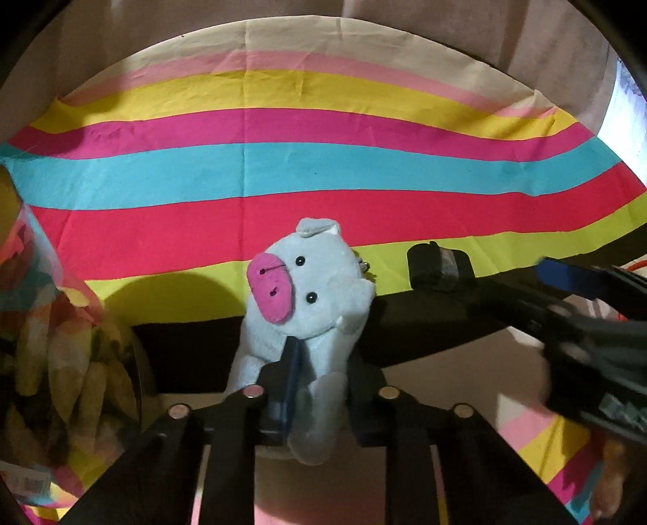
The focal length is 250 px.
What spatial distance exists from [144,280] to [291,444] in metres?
0.151

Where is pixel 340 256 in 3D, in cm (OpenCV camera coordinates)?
(1.1, -1.1, 12.7)

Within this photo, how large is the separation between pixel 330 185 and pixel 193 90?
183mm

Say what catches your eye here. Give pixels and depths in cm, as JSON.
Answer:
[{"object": "plush pig", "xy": [311, 306], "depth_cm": 11.7}, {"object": "striped counter", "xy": [323, 177], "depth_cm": 22.0}]

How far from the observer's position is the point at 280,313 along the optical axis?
4.61 inches

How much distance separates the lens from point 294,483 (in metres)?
0.089

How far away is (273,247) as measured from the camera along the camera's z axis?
0.138 metres

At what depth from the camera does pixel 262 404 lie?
0.074 m

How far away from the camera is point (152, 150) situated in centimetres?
18.3

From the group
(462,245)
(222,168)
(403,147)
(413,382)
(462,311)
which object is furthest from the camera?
(403,147)

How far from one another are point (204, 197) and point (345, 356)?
17.7 cm

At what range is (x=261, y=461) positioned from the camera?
95 millimetres

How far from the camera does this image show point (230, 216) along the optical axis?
7.50 inches

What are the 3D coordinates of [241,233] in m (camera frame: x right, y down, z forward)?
(-0.059, -0.034, 0.181)

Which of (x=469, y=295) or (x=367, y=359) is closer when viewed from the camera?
(x=367, y=359)

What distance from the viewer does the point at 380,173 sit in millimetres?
230

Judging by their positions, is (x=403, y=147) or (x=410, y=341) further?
(x=403, y=147)

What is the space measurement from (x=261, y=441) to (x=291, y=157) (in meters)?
0.229
